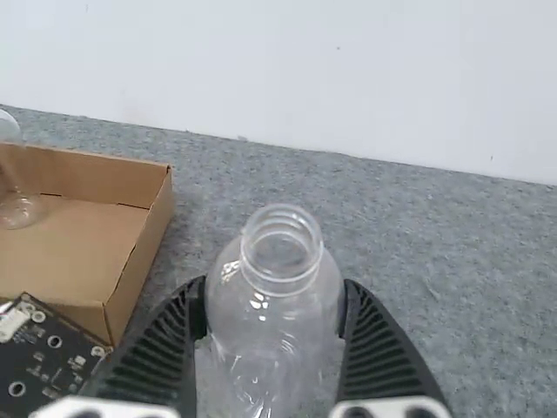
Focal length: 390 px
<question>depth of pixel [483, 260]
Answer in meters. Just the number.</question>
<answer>0.397</answer>
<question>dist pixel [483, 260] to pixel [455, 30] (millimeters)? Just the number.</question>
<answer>248</answer>
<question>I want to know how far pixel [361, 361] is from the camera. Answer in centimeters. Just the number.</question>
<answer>9.2</answer>
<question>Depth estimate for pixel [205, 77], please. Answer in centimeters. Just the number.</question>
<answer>46.3</answer>
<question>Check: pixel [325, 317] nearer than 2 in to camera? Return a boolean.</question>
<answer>False</answer>
